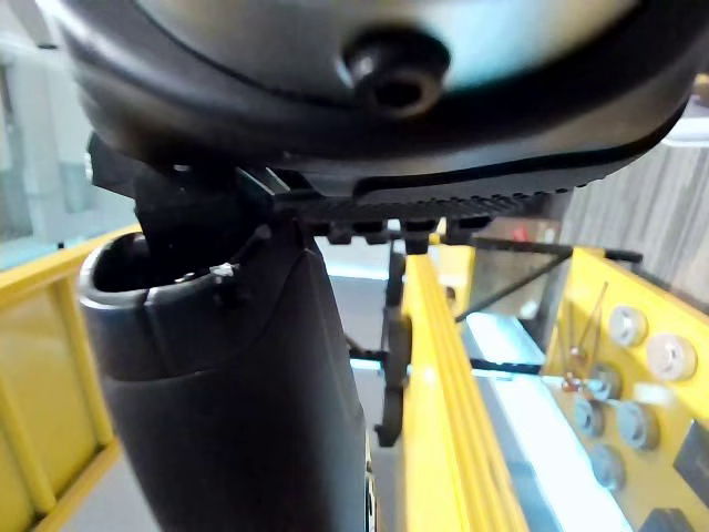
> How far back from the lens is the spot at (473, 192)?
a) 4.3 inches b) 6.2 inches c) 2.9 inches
c)
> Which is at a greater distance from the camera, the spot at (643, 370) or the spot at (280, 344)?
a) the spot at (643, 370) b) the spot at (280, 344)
a)
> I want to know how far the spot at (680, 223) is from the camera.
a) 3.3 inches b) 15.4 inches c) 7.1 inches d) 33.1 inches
d)
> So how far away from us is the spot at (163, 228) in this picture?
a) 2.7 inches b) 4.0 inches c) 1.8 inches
a)
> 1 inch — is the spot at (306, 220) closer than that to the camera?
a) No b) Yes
a)
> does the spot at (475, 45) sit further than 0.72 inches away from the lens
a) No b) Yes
b)
